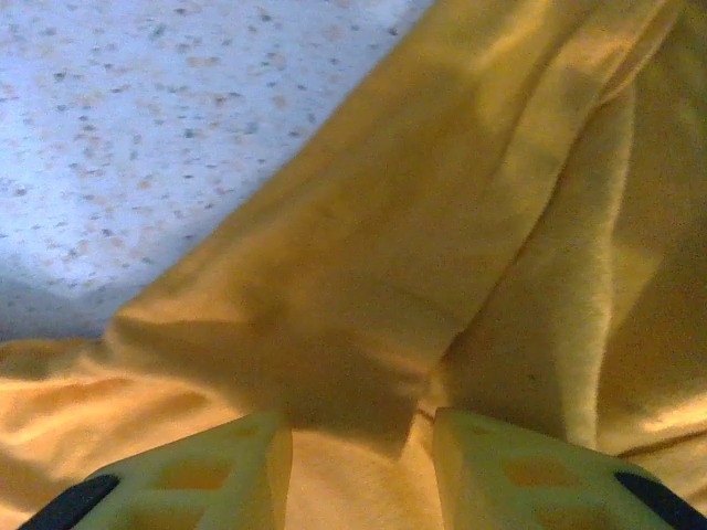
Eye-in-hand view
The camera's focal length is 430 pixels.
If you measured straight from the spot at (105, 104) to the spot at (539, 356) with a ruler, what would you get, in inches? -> Around 5.1 inches
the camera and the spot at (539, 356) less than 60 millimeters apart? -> No
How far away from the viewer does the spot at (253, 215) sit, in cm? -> Around 11.0 centimeters
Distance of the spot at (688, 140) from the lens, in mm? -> Around 93 millimeters
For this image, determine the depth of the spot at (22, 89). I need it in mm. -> Around 123 millimeters
